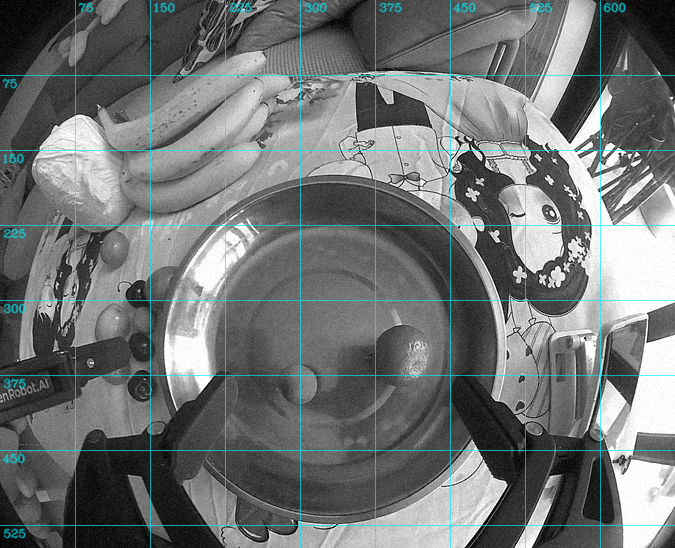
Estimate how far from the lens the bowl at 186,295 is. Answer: 17.3 centimetres
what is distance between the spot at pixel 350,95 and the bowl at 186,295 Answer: 29.3 centimetres
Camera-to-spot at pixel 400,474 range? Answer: 13.8 centimetres
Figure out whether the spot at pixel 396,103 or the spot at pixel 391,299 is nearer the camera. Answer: The spot at pixel 391,299
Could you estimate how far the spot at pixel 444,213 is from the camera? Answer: 18.9 centimetres
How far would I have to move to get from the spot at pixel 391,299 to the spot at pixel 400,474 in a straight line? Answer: 12.3 centimetres
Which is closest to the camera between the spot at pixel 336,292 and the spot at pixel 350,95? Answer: The spot at pixel 336,292
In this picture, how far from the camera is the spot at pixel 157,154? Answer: 17.7 centimetres
